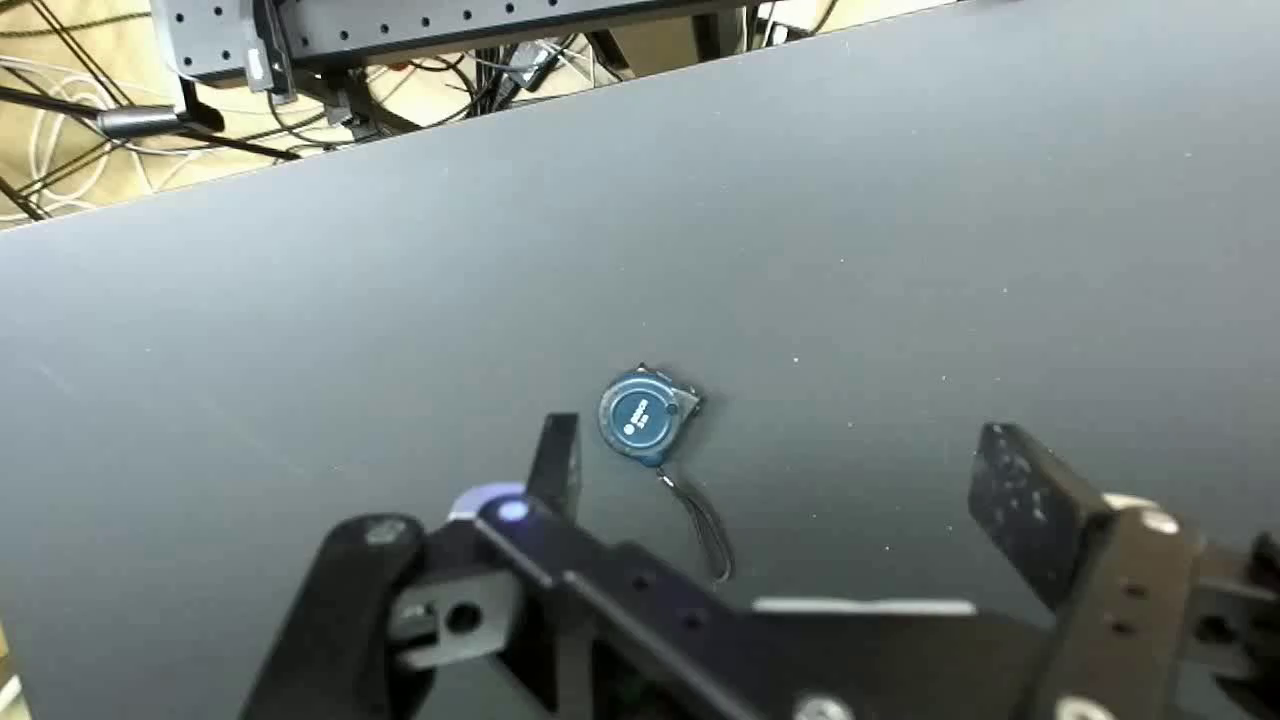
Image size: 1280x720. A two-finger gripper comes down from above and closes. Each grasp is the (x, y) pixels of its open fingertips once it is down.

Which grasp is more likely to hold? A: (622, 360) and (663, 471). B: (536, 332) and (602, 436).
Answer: A

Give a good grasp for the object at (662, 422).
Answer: [[598, 379], [695, 437]]

